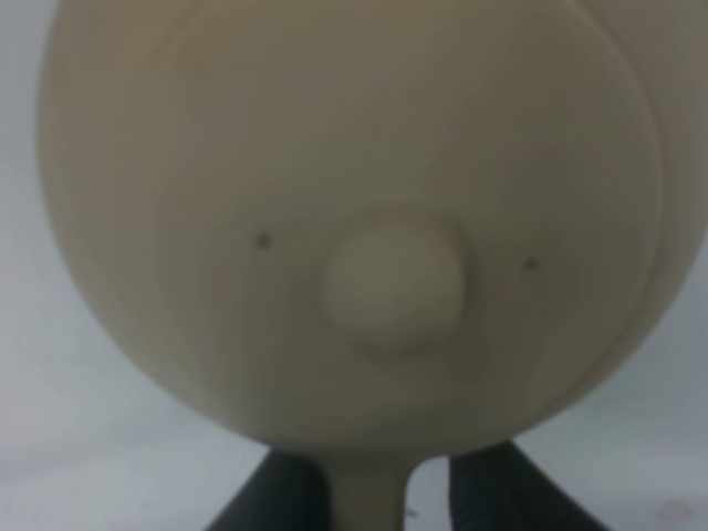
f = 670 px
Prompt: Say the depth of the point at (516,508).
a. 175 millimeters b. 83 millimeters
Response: b

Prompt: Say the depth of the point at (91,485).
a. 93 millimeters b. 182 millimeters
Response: b

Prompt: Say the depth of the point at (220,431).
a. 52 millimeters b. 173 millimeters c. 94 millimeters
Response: b

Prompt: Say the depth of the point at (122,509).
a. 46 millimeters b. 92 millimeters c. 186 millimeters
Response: c

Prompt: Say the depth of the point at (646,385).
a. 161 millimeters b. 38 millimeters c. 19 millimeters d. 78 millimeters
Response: a

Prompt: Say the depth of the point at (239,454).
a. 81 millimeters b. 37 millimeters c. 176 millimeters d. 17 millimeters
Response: c

